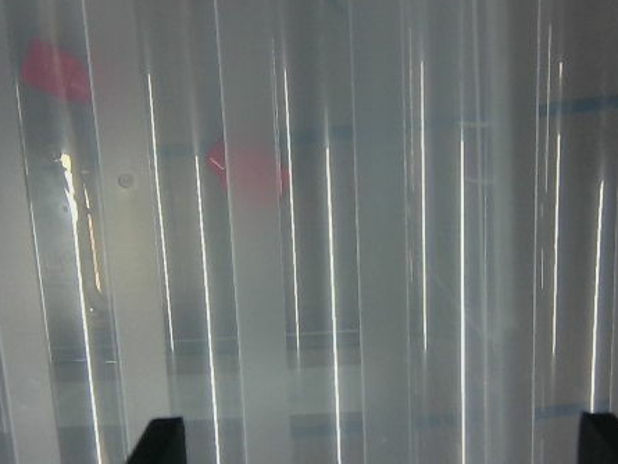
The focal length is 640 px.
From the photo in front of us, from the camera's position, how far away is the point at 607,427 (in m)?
0.14

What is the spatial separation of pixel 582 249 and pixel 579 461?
1.212ft

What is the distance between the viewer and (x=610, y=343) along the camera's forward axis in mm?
501

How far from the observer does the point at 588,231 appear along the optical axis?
0.48 meters

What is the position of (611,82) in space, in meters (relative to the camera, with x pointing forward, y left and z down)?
(0.455, -0.221, -0.109)

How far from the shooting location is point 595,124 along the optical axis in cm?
46.3

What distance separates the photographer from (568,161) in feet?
1.54

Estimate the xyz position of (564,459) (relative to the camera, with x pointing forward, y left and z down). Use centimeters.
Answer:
(52.4, -20.8, 18.4)

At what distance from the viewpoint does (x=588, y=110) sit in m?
0.46

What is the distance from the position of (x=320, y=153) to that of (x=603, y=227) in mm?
222

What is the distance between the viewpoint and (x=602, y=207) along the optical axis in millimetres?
476

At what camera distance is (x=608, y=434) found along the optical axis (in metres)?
0.13

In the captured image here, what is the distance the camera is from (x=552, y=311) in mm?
497

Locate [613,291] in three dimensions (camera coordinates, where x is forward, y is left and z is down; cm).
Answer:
(49.1, -23.5, 4.6)
